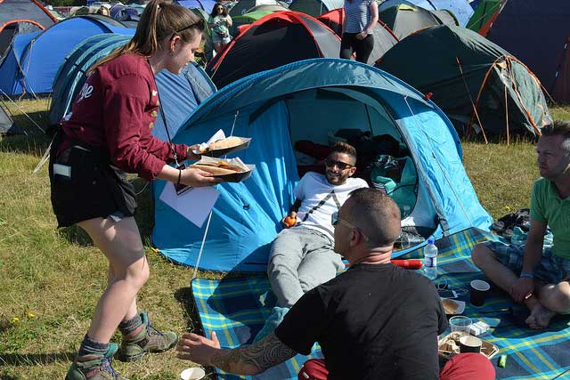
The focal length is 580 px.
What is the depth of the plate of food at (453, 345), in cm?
316.6
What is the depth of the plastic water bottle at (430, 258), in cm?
421.1
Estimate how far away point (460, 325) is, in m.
3.426
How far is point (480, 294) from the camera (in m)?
3.826
